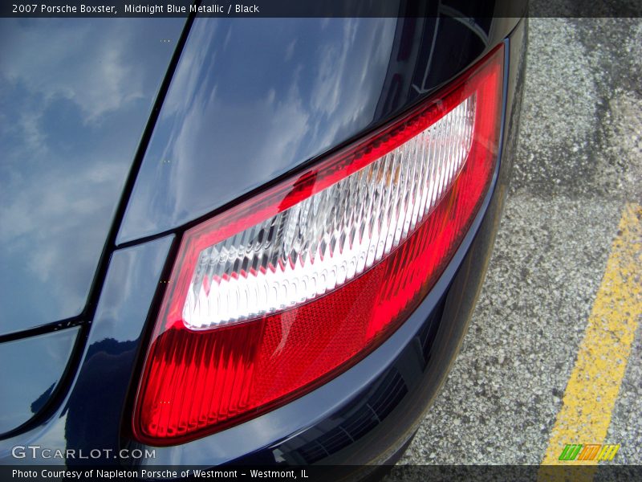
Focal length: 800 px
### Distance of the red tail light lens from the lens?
Looks like 0.709 metres.

